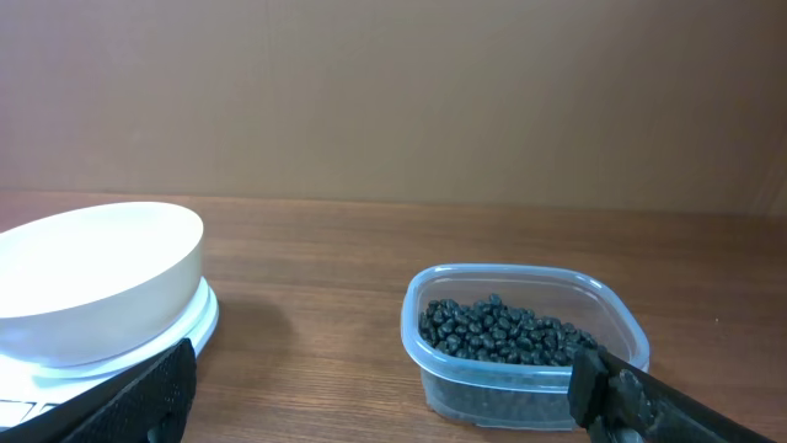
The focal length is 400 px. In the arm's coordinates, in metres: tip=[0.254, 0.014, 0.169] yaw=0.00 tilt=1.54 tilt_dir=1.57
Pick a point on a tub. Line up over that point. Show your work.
Tub: at (492, 388)
Going straight down, the gripper lands: below the image
Offset right in the image ≈ 0.062 m
Offset up in the image ≈ 0.100 m
Image right, in the arm's axes = (cos(yaw), sin(yaw)) = (cos(0.00), sin(0.00)) = (1.000, 0.000)
Image up, in the arm's axes = (-sin(yaw), cos(yaw)) = (0.000, 1.000)
Move = offset right × image right + offset up × image up = 0.062 × (1.000, 0.000) + 0.100 × (0.000, 1.000) = (0.062, 0.100) m
New position = tip + move = (0.254, 0.014) + (0.062, 0.100) = (0.316, 0.114) m
Length of the move = √(0.062² + 0.100²) = 0.118 m
Lined up before moving (within 0.02 m)? 0.118 ≥ 0.02, so no
